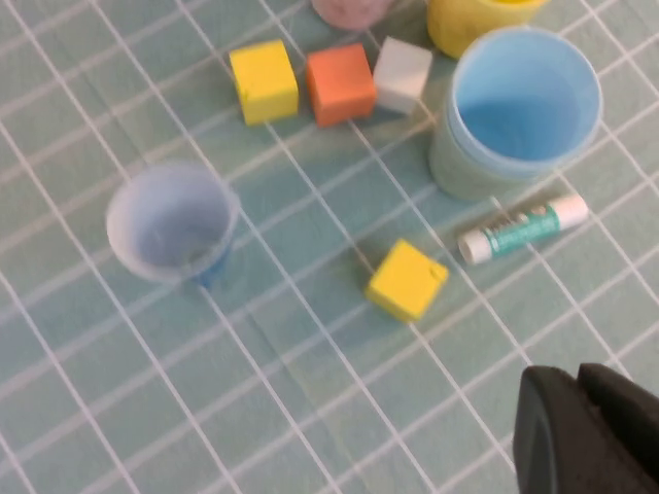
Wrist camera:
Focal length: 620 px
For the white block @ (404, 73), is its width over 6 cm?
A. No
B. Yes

A

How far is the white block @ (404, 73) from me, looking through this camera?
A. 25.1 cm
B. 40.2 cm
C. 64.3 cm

B

